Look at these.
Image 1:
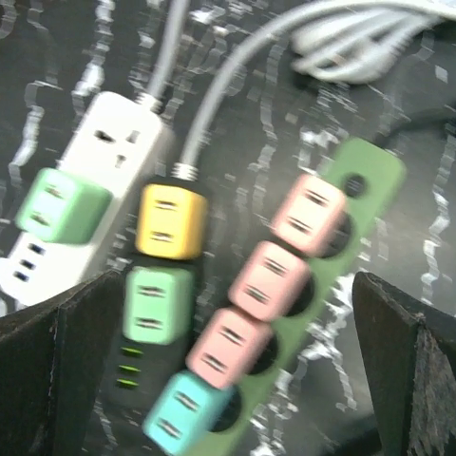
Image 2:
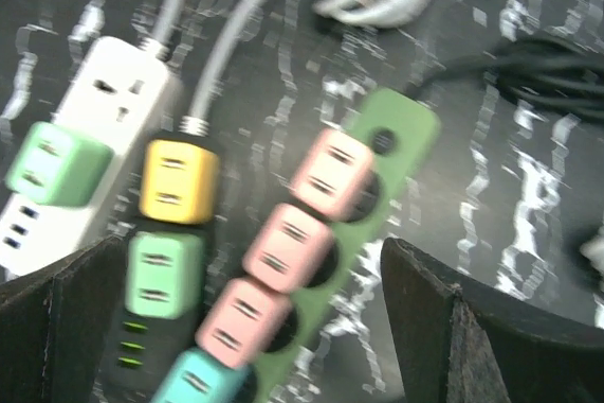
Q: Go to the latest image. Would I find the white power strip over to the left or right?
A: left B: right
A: A
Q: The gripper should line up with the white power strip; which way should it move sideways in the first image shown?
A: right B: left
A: B
